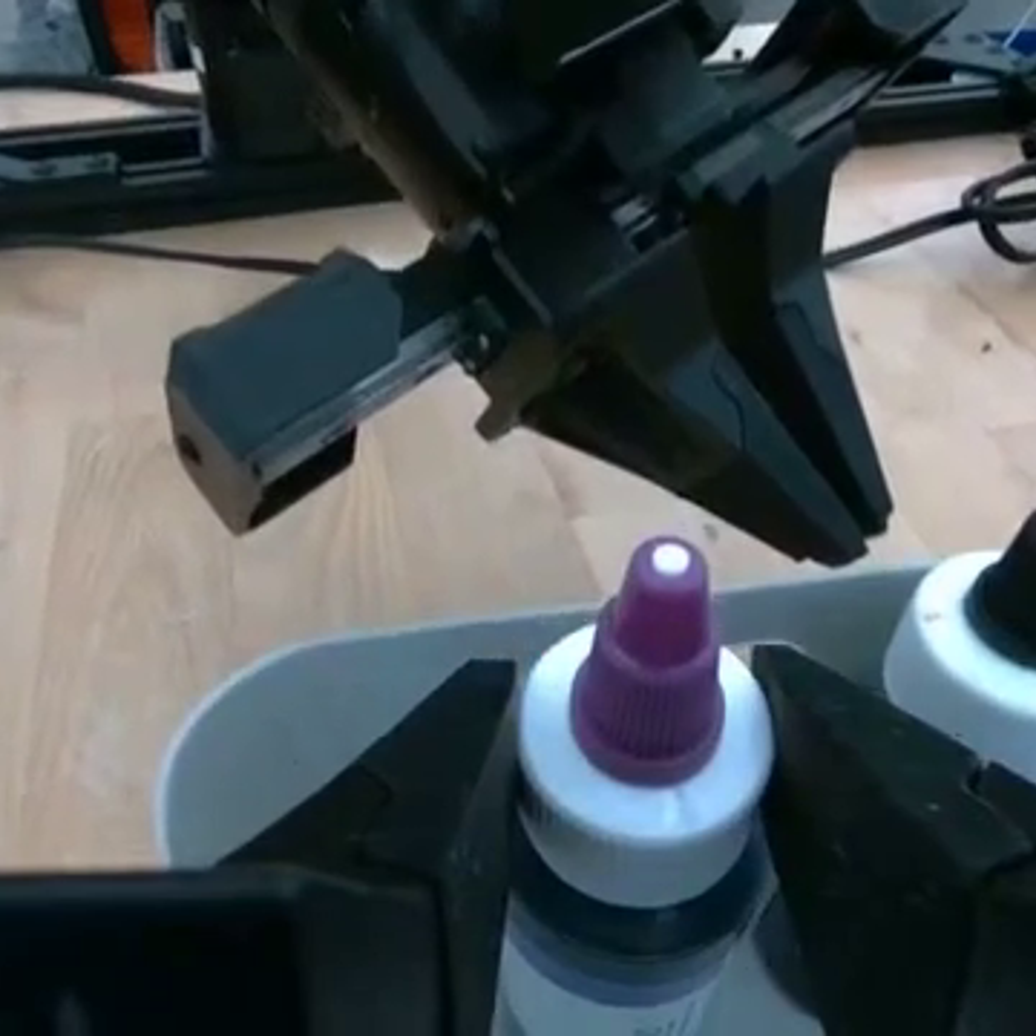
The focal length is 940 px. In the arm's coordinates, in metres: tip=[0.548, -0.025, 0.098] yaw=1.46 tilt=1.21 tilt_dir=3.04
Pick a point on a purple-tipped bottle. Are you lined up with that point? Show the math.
Purple-tipped bottle: pixel (648, 718)
Going straight down, the gripper lands at: (612, 1011)
Gap right in the image ≈ 0.000 m
Gap up in the image ≈ -0.016 m (measured parallel to the ground, though from here the point appears above the landing spot)
Image right, in the arm's axes = (cos(yaw), sin(yaw)) = (cos(1.46), sin(1.46)) = (0.111, 0.994)
Image up, in the arm's axes = (-sin(yaw), cos(yaw)) = (-0.994, 0.111)
Move = gap right × image right + gap up × image up = 0.000 × (0.111, 0.994) + (-0.016) × (-0.994, 0.111) = (0.016, -0.002) m
Goal = tip + move = (0.548, -0.025) + (0.016, -0.002) = (0.564, -0.027) m
Length of the move = √(0.016² + (-0.002)²) = 0.016 m
Lined up (within 0.02 m)? 0.016 < 0.02, so yes
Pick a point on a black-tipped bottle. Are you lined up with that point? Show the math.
Black-tipped bottle: pixel (1025, 640)
Going straight down, the gripper lands at: (612, 1011)
Gap right in the image ≈ 0.046 m
Gap up in the image ≈ 0.002 m
Image right, in the arm's axes = (cos(yaw), sin(yaw)) = (cos(1.46), sin(1.46)) = (0.111, 0.994)
Image up, in the arm's axes = (-sin(yaw), cos(yaw)) = (-0.994, 0.111)
Move = gap right × image right + gap up × image up = 0.046 × (0.111, 0.994) + 0.002 × (-0.994, 0.111) = (0.003, 0.046) m
Goal = tip + move = (0.548, -0.025) + (0.003, 0.046) = (0.551, 0.021) m
Length of the move = √(0.003² + 0.046²) = 0.046 m
Lined up (within 0.02 m)? 0.046 ≥ 0.02, so no
